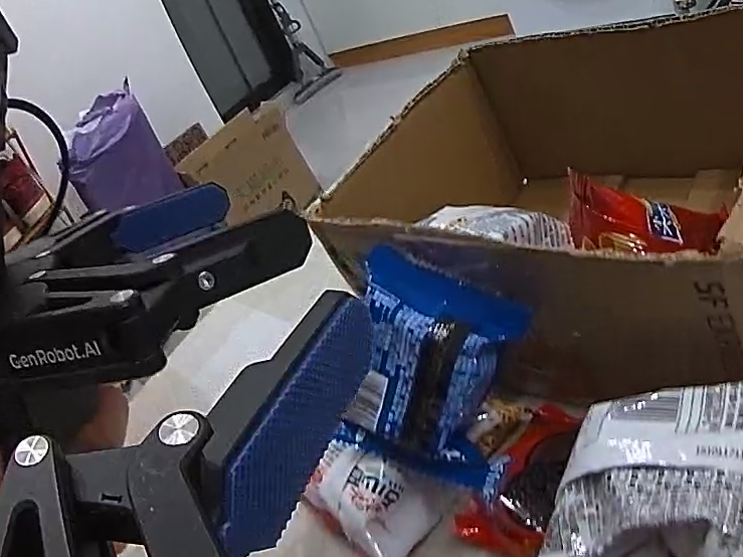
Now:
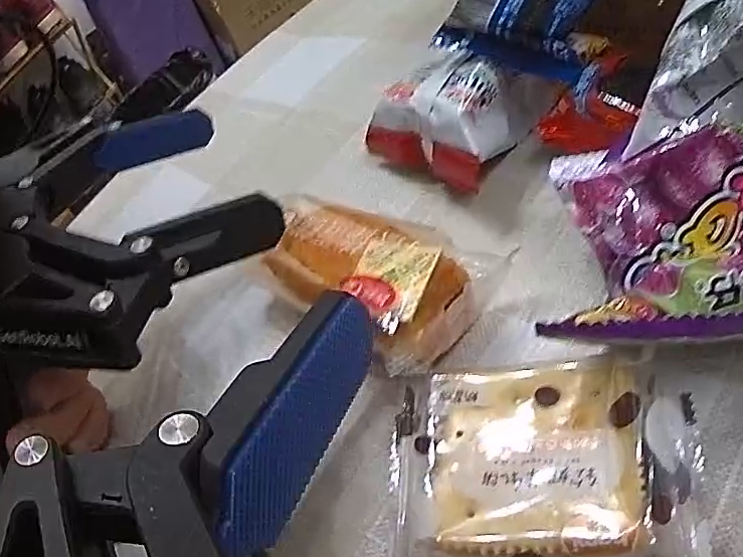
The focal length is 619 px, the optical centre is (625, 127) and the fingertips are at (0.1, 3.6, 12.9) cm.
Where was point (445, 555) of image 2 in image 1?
out of view
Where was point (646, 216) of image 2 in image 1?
out of view
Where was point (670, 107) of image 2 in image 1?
out of view
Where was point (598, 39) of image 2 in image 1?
[514, 402]
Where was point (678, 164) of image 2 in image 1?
out of view
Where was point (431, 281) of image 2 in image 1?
out of view
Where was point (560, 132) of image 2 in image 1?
[473, 528]
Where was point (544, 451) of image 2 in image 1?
out of view
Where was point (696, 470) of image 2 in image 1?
out of view
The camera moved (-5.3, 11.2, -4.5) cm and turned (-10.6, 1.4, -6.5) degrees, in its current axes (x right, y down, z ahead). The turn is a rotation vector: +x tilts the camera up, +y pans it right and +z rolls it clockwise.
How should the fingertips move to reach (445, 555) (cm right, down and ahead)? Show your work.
Same point in image 1: out of view, so can't triangulate
Estimated depth: about 13.7 cm
Right of the camera: about -5.0 cm
Down from the camera: about 12.0 cm
From the fingertips = (right, down, depth) - fingertips = (-5.0, 12.0, 13.7) - (0.1, 3.6, 12.9) = (-5.1, 8.4, 0.8) cm
Would closing now pinch that exact spot? no
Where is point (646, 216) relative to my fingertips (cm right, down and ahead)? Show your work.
Same point in image 1: out of view, so can't triangulate
Estimated depth: about 20.0 cm
Right of the camera = (x - centre x) * depth / focal length = (646 - 625) * 20.0 / 619 = 0.7 cm
Down from the camera = (y - centre y) * depth / focal length = (216 - 127) * 20.0 / 619 = 2.9 cm
From the fingertips = (right, down, depth) - fingertips = (0.7, 2.9, 20.0) - (0.1, 3.6, 12.9) = (0.6, -0.7, 7.1) cm
Would closing now pinch that exact spot? no
